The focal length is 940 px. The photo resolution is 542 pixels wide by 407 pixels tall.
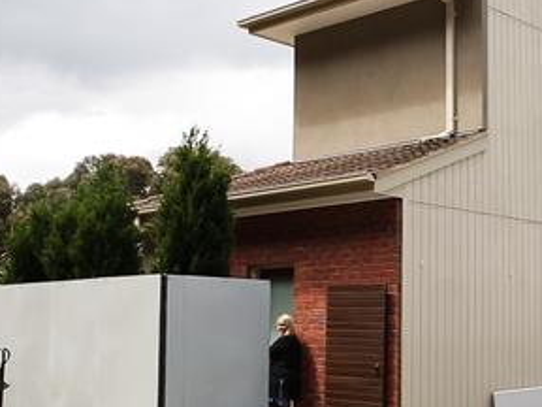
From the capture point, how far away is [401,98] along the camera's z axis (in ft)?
48.4

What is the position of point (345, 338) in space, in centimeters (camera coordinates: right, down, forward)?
(97, 176, 1220)

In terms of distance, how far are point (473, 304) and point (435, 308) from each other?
763mm

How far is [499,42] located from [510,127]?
48.7 inches

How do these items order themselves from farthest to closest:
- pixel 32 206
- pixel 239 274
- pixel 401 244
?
pixel 32 206, pixel 239 274, pixel 401 244

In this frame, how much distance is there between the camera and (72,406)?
1190 centimetres

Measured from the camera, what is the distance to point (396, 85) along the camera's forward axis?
48.8 ft

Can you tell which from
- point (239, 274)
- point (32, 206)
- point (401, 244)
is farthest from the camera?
point (32, 206)

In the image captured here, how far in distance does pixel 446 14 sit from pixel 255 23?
3.97 metres

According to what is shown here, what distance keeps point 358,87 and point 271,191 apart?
363 centimetres

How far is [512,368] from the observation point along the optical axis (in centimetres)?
1289

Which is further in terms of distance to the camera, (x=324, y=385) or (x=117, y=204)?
(x=117, y=204)

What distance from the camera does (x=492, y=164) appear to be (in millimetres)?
12996

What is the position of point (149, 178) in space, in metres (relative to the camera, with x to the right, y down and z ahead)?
(-6.22, -1.29, 50.10)

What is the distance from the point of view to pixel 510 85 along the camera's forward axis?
13.6 m

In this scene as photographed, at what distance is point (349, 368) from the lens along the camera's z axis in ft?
39.6

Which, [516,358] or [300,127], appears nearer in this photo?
[516,358]

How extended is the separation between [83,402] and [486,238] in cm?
571

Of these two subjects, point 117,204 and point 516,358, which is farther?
point 117,204

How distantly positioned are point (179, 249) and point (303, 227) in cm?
174

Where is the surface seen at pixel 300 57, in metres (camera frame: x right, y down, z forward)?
(0.53, -2.58, 16.90)

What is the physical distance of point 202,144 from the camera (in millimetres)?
13415

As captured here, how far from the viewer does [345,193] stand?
11948 millimetres
